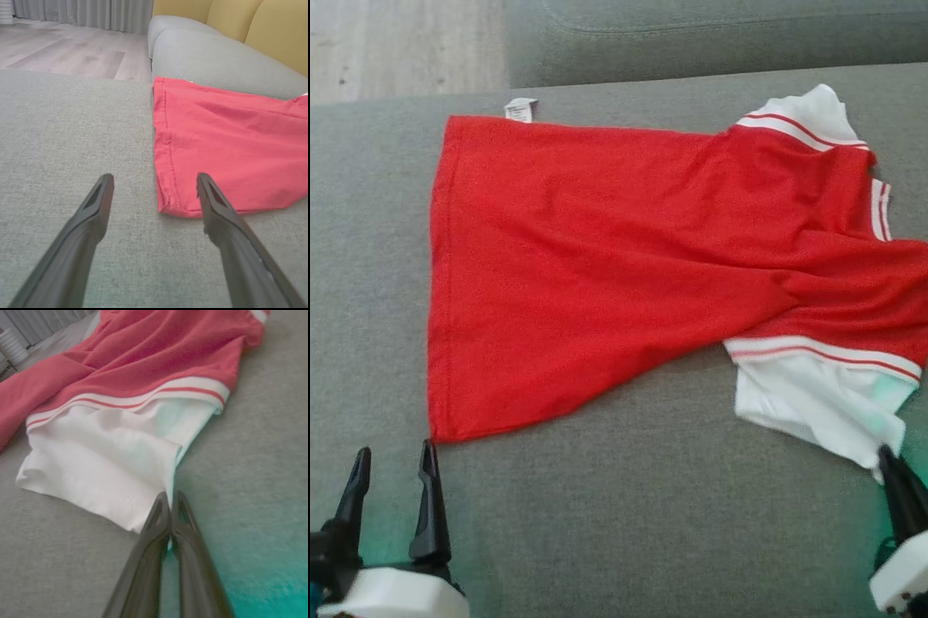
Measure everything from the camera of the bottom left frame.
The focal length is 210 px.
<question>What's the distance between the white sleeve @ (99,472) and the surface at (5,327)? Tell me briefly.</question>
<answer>3975 mm</answer>
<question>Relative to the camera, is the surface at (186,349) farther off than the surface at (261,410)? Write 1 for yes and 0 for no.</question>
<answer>1</answer>
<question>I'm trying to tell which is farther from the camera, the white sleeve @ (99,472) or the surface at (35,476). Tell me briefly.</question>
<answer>Farther: the surface at (35,476)</answer>
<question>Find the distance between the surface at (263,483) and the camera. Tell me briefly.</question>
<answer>89 mm or so.</answer>
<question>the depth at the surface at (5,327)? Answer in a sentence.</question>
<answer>It's 3033 mm away.</answer>
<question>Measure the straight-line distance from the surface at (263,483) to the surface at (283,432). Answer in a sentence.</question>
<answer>My estimate is 29 mm.</answer>
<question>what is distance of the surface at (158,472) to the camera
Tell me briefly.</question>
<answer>Maybe 108 mm.</answer>
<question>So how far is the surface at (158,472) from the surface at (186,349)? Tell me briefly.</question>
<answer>About 87 mm.</answer>
